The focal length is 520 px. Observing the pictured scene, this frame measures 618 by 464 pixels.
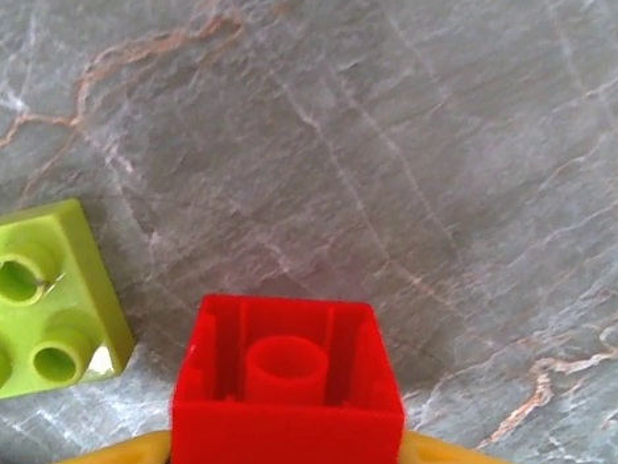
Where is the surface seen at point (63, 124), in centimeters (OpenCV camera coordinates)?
(-4.0, -1.8, 8.3)

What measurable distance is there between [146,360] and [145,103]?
0.050 metres

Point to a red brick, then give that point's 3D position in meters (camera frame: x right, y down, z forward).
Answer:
(289, 421), at (-0.003, 0.025, 0.068)

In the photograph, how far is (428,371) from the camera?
0.103 m

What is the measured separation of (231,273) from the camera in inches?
3.70

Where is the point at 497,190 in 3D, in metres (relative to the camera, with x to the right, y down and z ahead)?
(0.032, -0.007, 0.090)

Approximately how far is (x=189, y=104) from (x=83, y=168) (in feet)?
0.070

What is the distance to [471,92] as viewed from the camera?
0.084m

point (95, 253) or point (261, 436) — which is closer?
point (261, 436)

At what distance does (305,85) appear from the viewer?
0.272 ft

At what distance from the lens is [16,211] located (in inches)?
3.46

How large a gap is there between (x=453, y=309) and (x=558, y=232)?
23mm

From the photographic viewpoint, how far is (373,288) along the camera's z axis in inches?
3.78

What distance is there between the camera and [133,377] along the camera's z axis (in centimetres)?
10.1

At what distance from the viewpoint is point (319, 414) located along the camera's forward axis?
0.068m

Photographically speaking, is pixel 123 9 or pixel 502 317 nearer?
pixel 123 9

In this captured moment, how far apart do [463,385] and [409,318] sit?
2.0cm
